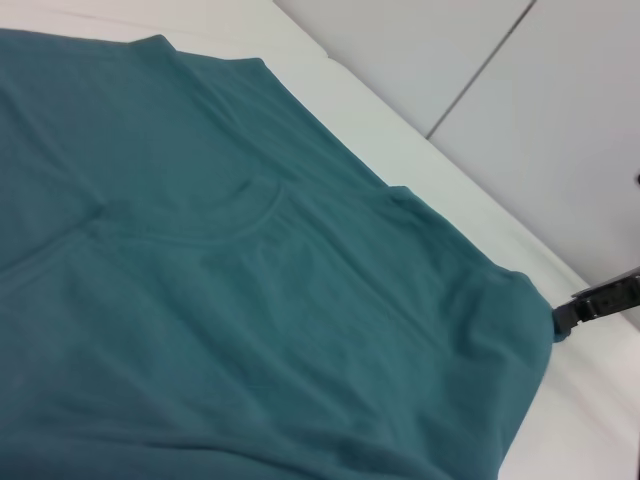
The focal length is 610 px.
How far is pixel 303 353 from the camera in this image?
13.86 inches

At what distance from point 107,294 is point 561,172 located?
2.225ft

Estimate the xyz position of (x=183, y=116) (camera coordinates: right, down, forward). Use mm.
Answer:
(-104, -102, 487)

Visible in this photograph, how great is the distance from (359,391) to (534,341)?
21.1cm

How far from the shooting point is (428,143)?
2.832ft

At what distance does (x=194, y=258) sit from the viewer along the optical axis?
0.360 m

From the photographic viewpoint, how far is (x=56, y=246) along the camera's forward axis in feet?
0.992

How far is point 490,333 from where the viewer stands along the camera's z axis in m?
0.485

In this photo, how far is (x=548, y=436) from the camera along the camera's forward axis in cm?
45.2

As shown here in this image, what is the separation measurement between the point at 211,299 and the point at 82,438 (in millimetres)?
116

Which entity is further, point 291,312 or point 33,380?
point 291,312

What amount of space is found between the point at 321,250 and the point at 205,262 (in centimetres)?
11.4

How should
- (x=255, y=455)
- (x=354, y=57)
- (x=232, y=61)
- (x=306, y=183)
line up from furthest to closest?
(x=354, y=57) → (x=232, y=61) → (x=306, y=183) → (x=255, y=455)

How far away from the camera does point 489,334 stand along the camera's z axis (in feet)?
1.584

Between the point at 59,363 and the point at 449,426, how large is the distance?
0.772 ft

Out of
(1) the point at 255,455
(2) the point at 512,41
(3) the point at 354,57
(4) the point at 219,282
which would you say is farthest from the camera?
(3) the point at 354,57

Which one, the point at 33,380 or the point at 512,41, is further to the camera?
the point at 512,41

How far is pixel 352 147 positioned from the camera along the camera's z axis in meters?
0.665

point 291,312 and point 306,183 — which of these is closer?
point 291,312

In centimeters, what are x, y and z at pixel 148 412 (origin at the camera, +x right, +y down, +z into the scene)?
(-7.0, 7.2, 26.2)

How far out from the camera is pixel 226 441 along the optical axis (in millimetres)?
274

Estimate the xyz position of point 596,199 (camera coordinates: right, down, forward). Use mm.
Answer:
(367, -58, 799)

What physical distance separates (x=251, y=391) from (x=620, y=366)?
49.1 cm
